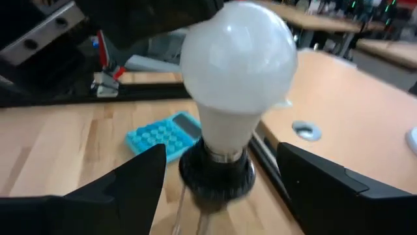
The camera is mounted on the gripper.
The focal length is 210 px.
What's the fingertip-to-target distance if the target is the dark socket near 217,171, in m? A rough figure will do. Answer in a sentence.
The gap between the jaw tips and the dark socket near 217,171 is about 0.03 m.
